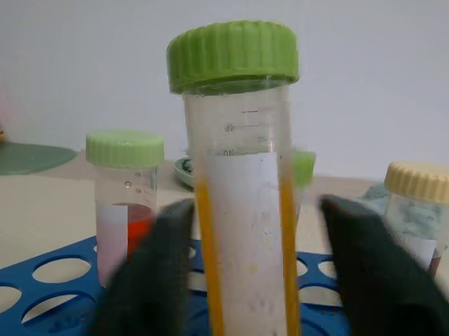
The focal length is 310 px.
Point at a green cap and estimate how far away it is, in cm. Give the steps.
Position in the image: (213, 53)
Endpoints: (167, 60), (297, 48)
Apparent size = √((297 − 167)² + (60 − 48)²) = 131 px
Real size ≈ 3.4 cm
Distance from the camera = focal length × real size ÷ apparent size = 310 × 3.4 ÷ 131 = 8.0 cm
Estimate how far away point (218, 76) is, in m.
0.075
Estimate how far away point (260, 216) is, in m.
0.086
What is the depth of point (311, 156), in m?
0.149
